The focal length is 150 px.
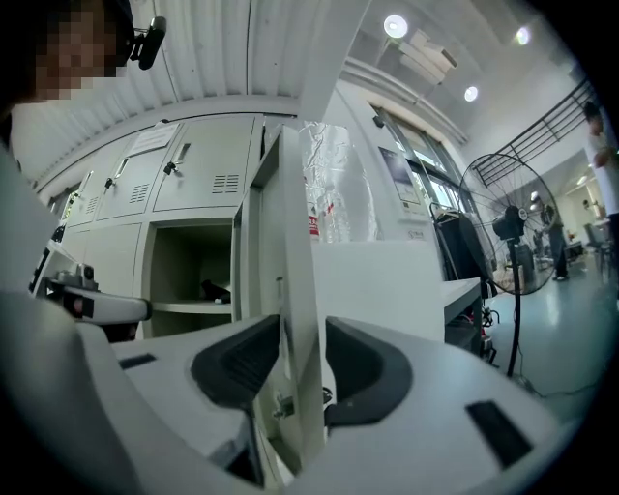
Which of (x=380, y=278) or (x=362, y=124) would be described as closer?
(x=380, y=278)

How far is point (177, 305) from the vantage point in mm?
287

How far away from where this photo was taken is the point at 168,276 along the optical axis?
36.3 cm

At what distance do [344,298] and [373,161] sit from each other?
1.412 metres

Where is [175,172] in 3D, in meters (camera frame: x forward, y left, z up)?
(0.324, 0.373, 0.223)

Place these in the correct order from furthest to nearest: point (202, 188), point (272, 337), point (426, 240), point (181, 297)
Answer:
point (426, 240), point (181, 297), point (202, 188), point (272, 337)

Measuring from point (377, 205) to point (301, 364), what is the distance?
1188mm

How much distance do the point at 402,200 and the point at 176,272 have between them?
1.589 m

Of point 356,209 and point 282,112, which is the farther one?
point 282,112

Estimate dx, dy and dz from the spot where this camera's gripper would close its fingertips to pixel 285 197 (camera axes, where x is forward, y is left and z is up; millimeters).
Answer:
(5, 5, 92)

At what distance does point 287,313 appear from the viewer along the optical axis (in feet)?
0.324

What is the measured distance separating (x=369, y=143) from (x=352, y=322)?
1.775 m

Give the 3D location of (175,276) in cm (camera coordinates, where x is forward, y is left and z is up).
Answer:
(40.9, 43.5, -9.8)

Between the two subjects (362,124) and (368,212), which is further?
(362,124)

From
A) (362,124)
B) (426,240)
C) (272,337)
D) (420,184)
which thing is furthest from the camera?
(420,184)

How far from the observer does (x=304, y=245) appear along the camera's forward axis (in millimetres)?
108

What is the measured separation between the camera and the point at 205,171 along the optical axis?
13.55 inches

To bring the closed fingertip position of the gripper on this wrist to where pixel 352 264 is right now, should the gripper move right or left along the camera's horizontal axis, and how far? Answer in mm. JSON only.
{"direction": "right", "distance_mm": 110}

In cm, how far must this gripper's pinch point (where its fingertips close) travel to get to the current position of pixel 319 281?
16.0

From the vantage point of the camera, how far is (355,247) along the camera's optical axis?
0.297 meters

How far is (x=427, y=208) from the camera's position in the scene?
1202 millimetres

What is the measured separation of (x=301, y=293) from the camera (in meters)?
0.101

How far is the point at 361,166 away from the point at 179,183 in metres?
0.679

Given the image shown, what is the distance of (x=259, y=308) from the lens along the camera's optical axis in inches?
6.28

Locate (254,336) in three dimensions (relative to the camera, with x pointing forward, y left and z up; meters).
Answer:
(0.069, 0.025, -0.048)

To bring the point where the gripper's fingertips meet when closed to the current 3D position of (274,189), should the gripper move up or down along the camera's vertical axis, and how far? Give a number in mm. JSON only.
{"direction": "up", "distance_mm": 120}

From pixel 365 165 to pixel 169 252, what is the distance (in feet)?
4.720
